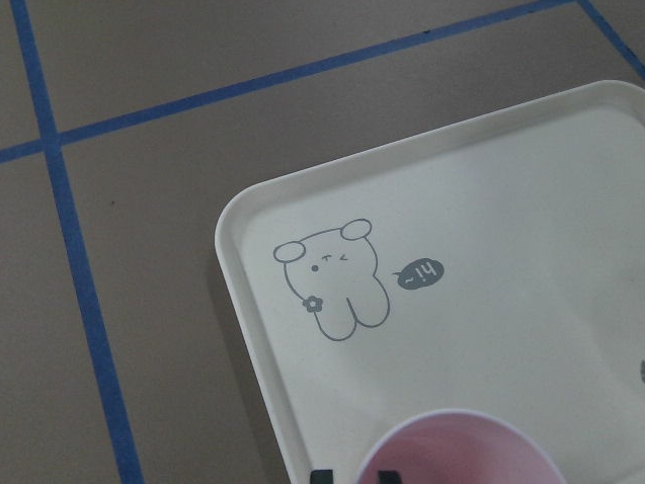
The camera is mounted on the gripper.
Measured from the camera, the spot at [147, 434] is 229 mm away.
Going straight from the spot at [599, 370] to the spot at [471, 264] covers 87 mm.
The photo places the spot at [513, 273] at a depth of 273 mm.
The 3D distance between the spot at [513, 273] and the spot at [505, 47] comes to 178 mm.
